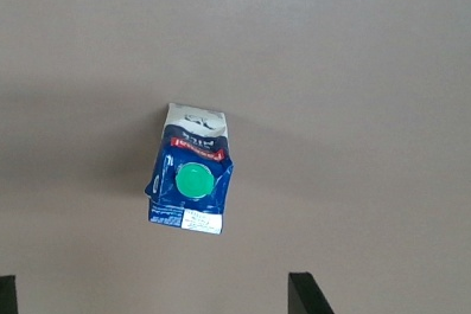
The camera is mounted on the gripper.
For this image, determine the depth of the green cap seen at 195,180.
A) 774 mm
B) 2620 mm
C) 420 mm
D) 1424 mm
C
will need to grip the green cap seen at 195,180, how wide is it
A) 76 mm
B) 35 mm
B
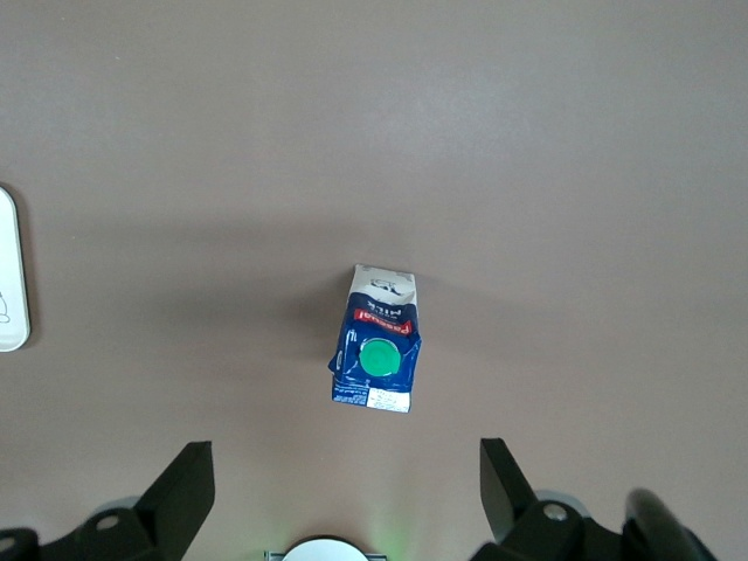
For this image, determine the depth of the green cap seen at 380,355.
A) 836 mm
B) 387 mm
B
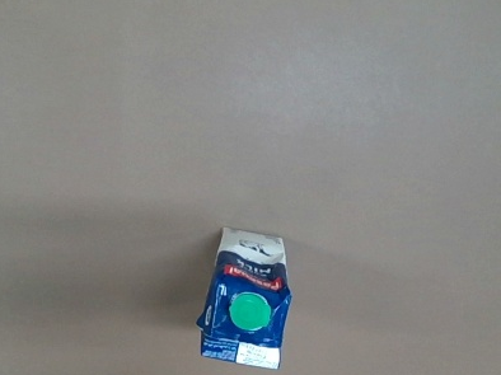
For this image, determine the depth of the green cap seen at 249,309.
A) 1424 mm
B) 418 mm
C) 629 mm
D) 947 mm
B
